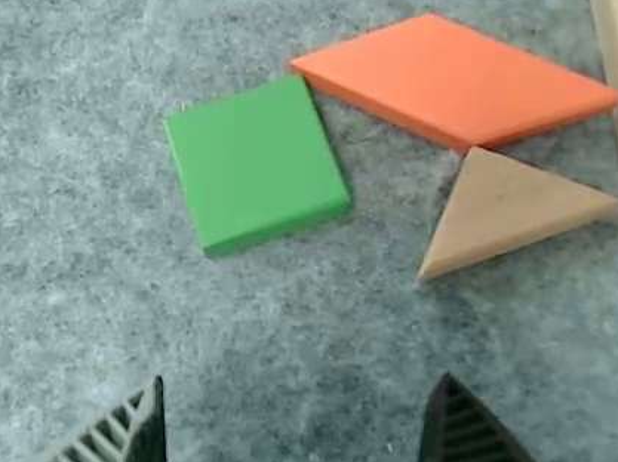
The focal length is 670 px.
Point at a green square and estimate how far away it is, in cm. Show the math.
Position in the image: (257, 160)
Edge pixels: (182, 188), (327, 141)
Size in the image = √((327 - 182)² + (188 - 141)²) = 152 px
Actual size ≈ 3.2 cm
Distance = focal length · actual size / size in the image = 670 · 3.2 / 152 = 14.1 cm
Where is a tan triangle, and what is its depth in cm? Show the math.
Position in the image: (509, 215)
Edge pixels: (489, 151), (522, 246)
Size in the image = √((522 - 489)² + (246 - 151)²) = 101 px
Actual size ≈ 2.1 cm
Distance = focal length · actual size / size in the image = 670 · 2.1 / 101 = 13.9 cm
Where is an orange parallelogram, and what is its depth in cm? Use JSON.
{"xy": [457, 80], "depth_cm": 14.7}
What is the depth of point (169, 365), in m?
0.141
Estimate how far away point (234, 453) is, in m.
0.136
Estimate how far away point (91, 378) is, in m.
0.142
